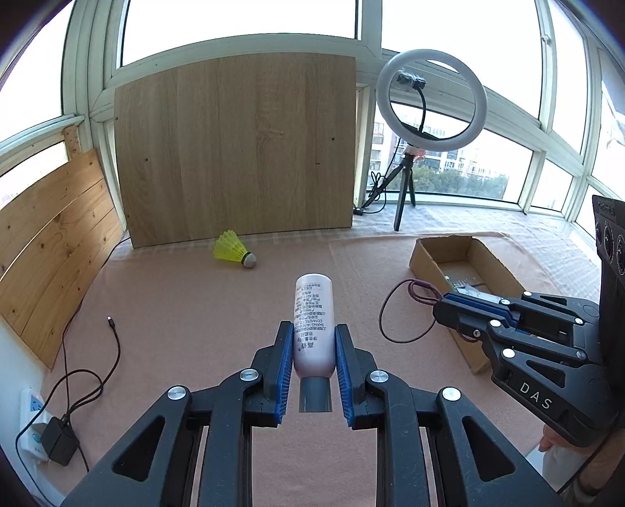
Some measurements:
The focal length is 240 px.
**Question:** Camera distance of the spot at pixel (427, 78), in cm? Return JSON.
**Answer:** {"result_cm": 41.5}

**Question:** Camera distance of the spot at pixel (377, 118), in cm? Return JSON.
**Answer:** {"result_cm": 54.3}

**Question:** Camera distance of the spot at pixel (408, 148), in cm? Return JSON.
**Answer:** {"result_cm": 50.5}

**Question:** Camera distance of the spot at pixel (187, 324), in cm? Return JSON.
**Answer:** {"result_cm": 32.9}

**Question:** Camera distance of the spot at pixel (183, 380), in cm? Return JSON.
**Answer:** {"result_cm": 25.7}

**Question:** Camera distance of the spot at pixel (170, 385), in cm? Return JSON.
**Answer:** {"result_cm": 24.8}

